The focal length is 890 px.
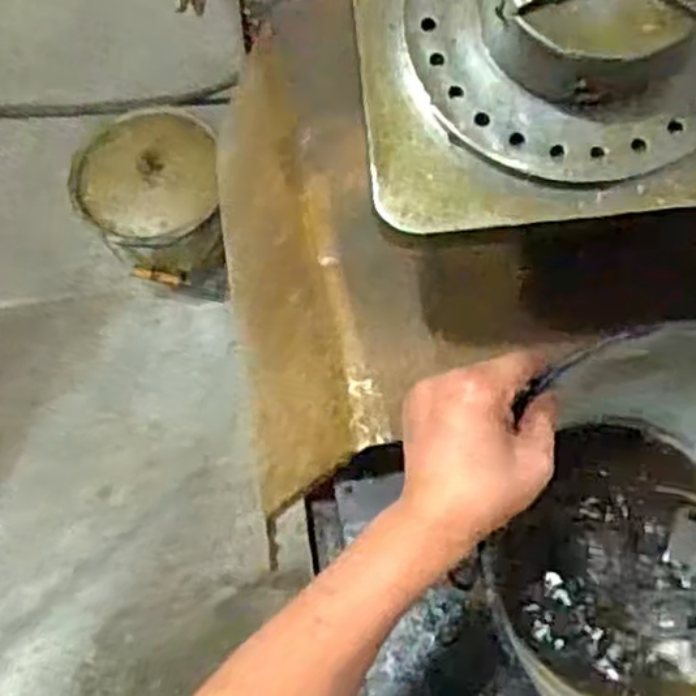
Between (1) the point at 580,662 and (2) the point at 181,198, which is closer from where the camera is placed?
(1) the point at 580,662

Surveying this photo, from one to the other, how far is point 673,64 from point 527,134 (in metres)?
0.10

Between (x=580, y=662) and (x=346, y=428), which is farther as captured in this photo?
(x=346, y=428)

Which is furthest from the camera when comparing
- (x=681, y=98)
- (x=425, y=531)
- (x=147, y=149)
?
(x=147, y=149)

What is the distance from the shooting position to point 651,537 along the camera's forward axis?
0.61 meters

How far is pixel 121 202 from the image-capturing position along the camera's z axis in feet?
4.49

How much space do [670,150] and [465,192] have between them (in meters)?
0.12

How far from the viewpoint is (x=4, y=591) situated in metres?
1.45

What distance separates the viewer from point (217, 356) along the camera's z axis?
5.093ft

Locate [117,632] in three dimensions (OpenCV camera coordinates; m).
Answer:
(-0.362, 0.447, 1.373)

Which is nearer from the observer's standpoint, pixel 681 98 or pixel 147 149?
pixel 681 98

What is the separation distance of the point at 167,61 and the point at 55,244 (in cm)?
52.5

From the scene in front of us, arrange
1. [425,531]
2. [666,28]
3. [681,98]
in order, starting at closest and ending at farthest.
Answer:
1. [425,531]
2. [666,28]
3. [681,98]

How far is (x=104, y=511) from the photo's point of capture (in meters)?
1.52

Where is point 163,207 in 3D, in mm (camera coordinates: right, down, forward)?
(-291, -221, 1380)

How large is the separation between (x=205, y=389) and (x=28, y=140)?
24.16 inches

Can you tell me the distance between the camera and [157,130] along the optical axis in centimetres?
138.1

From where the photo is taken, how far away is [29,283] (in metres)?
1.71

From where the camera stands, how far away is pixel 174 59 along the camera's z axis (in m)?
1.95

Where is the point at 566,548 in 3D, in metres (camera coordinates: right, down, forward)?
(0.149, 0.137, 0.628)

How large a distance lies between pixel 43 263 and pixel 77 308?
172mm

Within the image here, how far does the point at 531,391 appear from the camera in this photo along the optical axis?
1.625 ft

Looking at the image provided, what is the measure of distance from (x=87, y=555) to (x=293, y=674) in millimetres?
1194
